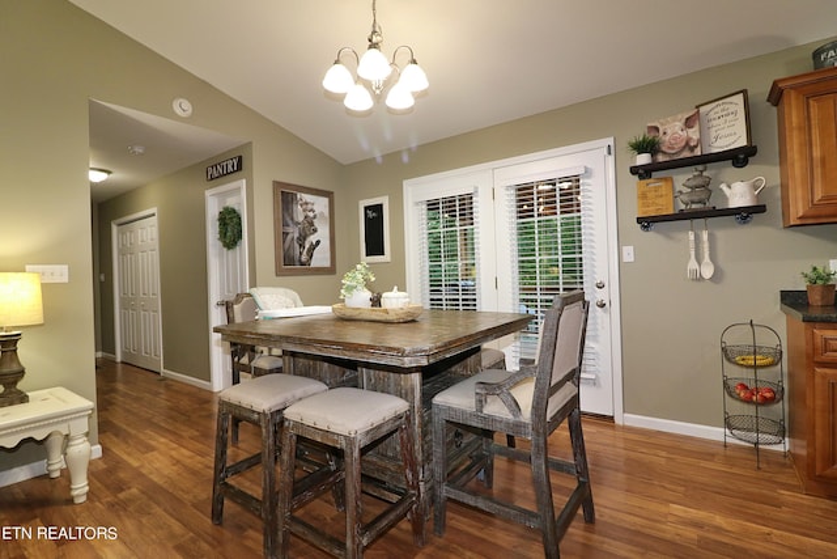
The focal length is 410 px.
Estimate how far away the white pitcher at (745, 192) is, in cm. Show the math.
Opposite edges: (720, 188), (765, 180)
True size ≈ 27.7 cm
Size in the image = √((765 - 720)² + (188 - 180)²) = 46 px
Depth = focal length × true size / size in the image = 410 × 27.7 / 46 = 246.9 cm
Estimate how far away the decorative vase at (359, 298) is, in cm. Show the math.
Opposite edges: (343, 298), (371, 298)
True size ≈ 15.0 cm
Size in the image = 371 - 343 = 28 px
Depth = focal length × true size / size in the image = 410 × 15.0 / 28 = 219.6 cm
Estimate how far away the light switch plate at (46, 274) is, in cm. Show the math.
Opposite edges: (25, 270), (69, 270)
True size ≈ 27.1 cm
Size in the image = 69 - 25 = 44 px
Depth = focal length × true size / size in the image = 410 × 27.1 / 44 = 252.5 cm
